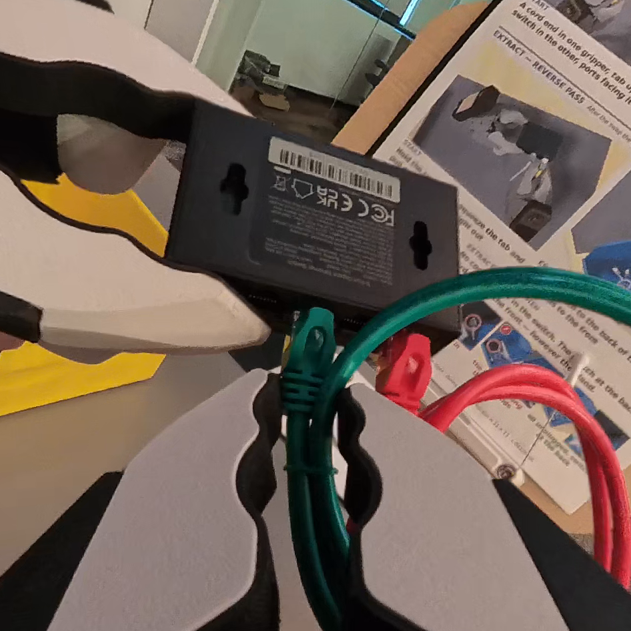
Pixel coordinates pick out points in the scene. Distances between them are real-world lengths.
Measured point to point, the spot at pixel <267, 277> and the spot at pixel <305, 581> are 7.5 cm apart.
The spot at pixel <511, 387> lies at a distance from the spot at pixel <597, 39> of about 33.6 cm.
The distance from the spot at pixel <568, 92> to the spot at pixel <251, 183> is 32.1 cm.
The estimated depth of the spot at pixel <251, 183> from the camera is 15.2 cm.
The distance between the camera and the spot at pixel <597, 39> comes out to 39.3 cm.
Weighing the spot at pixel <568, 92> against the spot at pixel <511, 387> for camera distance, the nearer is the spot at pixel <511, 387>.
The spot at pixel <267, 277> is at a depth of 14.2 cm.
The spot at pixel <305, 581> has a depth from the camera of 11.2 cm.
